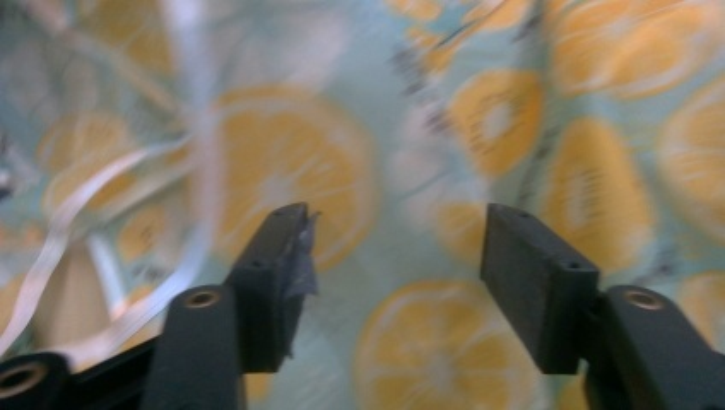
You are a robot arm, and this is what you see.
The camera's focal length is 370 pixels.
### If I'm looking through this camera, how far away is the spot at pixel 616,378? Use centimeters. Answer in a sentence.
The spot at pixel 616,378 lies at roughly 6.2 cm from the camera.

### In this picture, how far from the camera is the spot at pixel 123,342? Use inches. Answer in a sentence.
From where the picture was taken, the spot at pixel 123,342 is about 6.5 in away.

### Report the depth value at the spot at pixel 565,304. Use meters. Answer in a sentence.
Measured from the camera, the spot at pixel 565,304 is 0.071 m away.

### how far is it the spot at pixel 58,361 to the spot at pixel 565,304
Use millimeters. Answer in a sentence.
The segment joining the spot at pixel 58,361 and the spot at pixel 565,304 has a length of 87 mm.

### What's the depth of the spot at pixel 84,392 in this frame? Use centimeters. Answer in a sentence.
Along the camera's viewing axis, the spot at pixel 84,392 is 5.7 cm out.

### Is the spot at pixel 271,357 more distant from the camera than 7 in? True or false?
false

